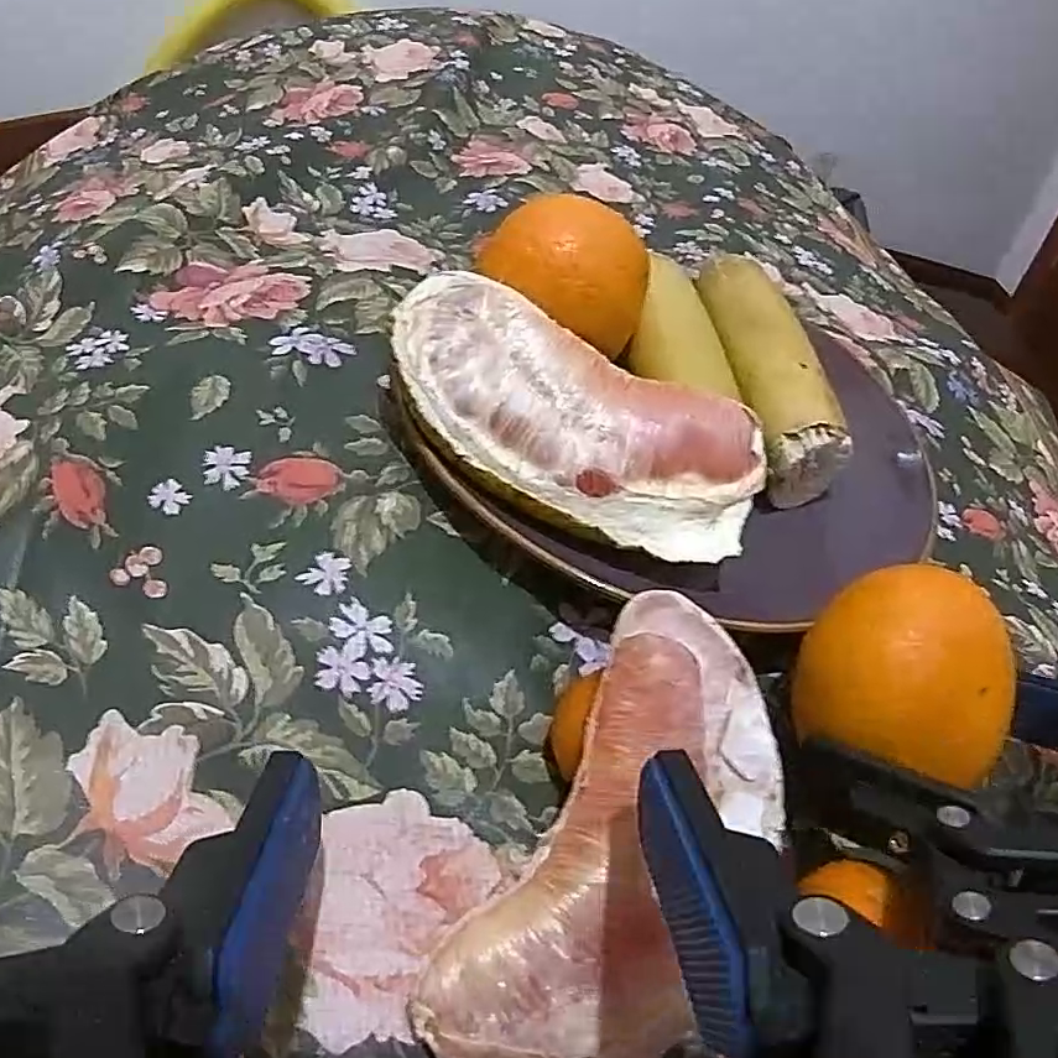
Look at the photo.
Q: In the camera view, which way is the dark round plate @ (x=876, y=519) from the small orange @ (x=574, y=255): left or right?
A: Right
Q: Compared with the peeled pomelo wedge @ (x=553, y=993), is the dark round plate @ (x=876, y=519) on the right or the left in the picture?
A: Right
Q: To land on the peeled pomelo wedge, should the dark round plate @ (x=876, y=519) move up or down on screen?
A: Down
